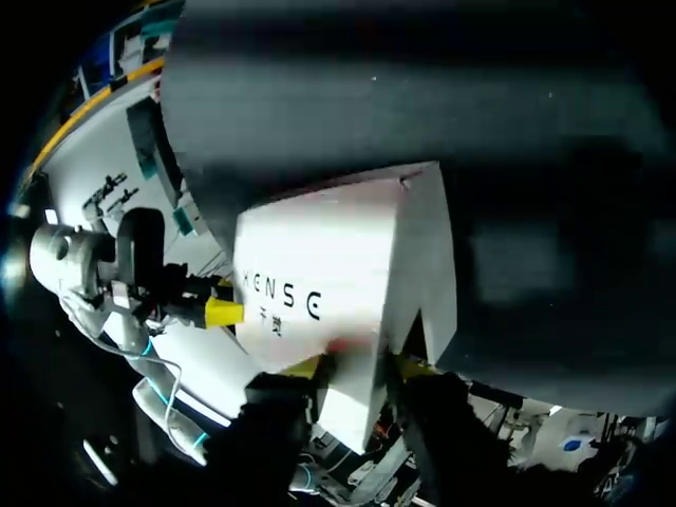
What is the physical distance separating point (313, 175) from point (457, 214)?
0.391 ft

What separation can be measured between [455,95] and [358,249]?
90mm

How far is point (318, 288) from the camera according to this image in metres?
0.110

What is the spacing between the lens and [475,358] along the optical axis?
0.593ft

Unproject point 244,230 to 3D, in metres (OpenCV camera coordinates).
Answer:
(-0.107, -0.040, 0.196)

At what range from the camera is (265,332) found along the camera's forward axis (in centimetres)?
16.4

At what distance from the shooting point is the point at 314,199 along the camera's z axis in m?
0.114

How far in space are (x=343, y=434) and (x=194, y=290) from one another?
0.215m

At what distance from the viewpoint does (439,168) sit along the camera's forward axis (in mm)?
104

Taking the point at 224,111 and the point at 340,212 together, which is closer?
the point at 340,212

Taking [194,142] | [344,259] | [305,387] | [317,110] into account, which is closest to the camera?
[305,387]

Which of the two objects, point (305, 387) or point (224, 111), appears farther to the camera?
point (224, 111)

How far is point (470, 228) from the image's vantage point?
0.376ft

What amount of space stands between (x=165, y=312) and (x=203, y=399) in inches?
144.33

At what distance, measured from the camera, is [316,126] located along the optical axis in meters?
0.134

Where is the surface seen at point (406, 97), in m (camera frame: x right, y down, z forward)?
(0.028, -0.091, 0.087)

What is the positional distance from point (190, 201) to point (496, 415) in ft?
12.607

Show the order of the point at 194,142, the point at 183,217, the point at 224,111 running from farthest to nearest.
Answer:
the point at 183,217 → the point at 194,142 → the point at 224,111

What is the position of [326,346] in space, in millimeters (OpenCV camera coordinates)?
(-13, 39, 108)

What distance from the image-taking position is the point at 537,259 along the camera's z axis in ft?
0.306

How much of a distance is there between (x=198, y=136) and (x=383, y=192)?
41.1 cm

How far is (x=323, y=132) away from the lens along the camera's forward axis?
0.441 feet
